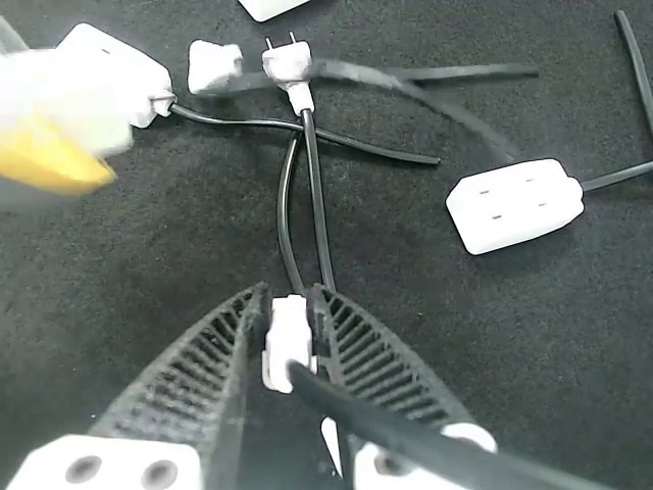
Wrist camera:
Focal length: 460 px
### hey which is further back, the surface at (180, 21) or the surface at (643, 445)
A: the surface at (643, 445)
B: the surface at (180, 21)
B: the surface at (180, 21)

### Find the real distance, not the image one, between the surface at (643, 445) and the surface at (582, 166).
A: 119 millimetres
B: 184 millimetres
A: 119 millimetres

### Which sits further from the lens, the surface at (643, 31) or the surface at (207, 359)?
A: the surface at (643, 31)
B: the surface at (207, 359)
A: the surface at (643, 31)

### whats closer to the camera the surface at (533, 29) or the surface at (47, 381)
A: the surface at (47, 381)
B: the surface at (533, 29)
A: the surface at (47, 381)

